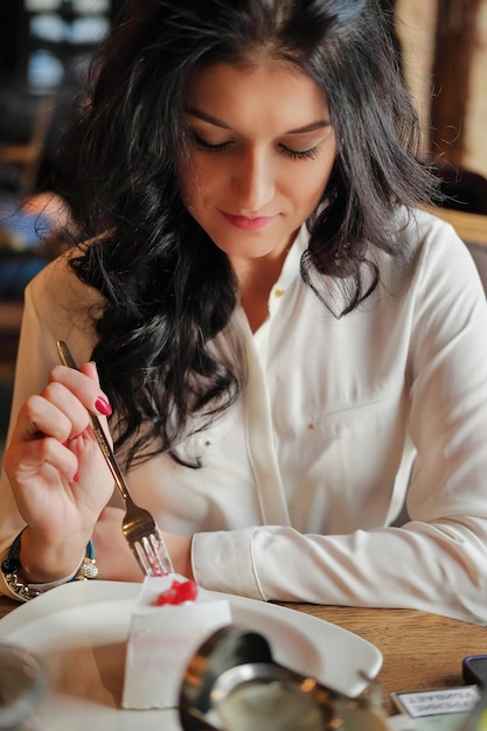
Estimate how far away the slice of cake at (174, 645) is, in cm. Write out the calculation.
Opposite edges: (180, 575), (137, 710)
Physical size ~ 11.7 cm
Size in pixels = sqrt((180 - 137)**2 + (710 - 575)**2) = 142 px
Focal length ~ 1010 px
Distance = focal length * physical size / size in pixels = 1010 * 11.7 / 142 = 83.2 cm
